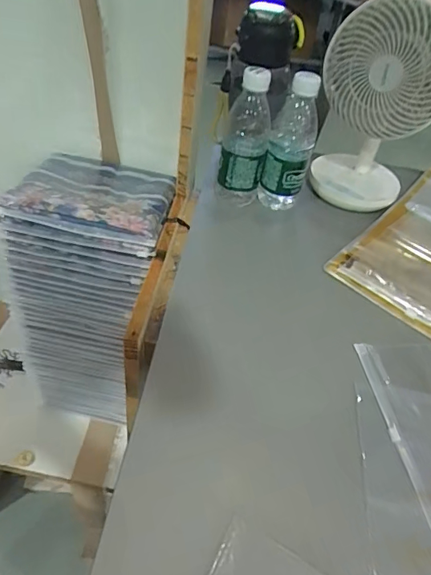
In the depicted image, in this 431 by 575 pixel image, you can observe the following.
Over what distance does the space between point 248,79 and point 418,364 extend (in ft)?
1.23

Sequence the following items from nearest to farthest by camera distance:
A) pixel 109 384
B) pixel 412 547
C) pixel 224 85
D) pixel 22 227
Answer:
pixel 412 547 < pixel 22 227 < pixel 224 85 < pixel 109 384

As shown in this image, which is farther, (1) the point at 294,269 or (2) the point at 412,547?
(1) the point at 294,269

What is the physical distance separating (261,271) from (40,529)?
0.75m

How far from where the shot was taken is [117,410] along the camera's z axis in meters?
0.77

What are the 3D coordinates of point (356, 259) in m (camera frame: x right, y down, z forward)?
(0.176, -0.035, 0.560)

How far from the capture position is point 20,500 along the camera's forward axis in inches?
37.79

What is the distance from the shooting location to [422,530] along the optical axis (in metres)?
0.35

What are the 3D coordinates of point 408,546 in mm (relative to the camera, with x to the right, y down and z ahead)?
(147, 197, 341)

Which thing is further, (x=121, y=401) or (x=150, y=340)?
(x=121, y=401)

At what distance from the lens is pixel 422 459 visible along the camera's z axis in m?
0.39

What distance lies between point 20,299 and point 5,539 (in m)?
0.58

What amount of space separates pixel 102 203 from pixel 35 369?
315mm

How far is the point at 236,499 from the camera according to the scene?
0.37 metres

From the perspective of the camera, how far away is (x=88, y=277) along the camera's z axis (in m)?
0.56

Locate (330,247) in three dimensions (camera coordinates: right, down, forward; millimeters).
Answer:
(150, -52, 584)

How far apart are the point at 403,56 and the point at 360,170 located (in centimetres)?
19.0

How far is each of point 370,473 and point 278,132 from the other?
1.396 ft

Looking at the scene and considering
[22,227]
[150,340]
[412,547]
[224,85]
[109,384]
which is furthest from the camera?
[109,384]

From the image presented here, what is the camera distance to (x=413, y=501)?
364 millimetres

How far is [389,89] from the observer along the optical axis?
550mm

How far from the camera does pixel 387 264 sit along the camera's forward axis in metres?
0.56

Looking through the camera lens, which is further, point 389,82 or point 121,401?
point 121,401
